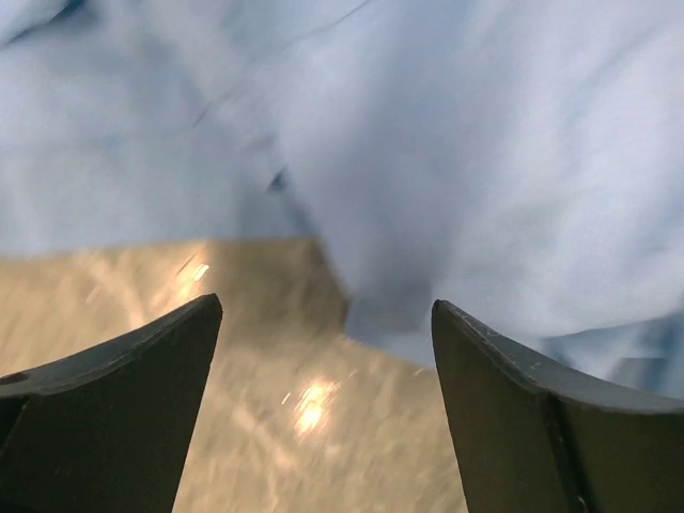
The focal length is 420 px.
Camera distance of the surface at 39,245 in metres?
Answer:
0.187
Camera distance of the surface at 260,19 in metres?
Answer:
0.187
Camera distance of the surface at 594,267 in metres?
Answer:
0.173
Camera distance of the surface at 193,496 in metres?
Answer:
0.210
